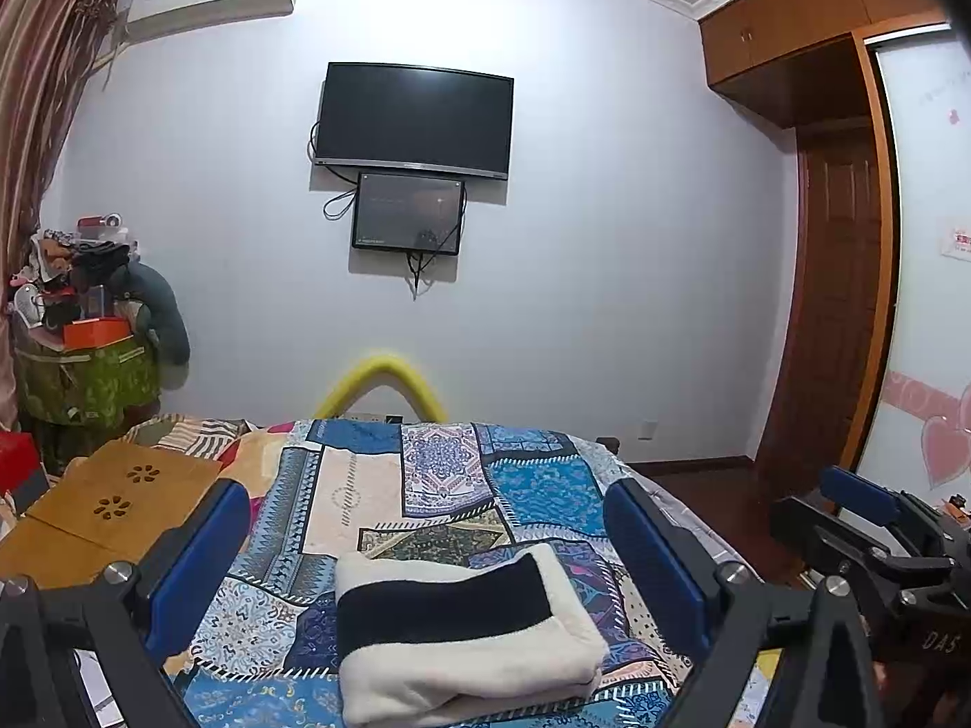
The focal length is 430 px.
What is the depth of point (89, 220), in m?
1.217
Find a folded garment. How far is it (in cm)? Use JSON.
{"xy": [461, 635], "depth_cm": 30.7}
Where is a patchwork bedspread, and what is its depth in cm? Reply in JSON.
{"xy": [537, 490], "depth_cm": 79.4}
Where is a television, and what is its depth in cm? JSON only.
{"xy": [414, 119], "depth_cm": 139.4}
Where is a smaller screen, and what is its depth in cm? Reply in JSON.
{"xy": [409, 212], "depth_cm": 147.7}
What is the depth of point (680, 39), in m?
1.386
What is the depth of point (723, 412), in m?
1.900
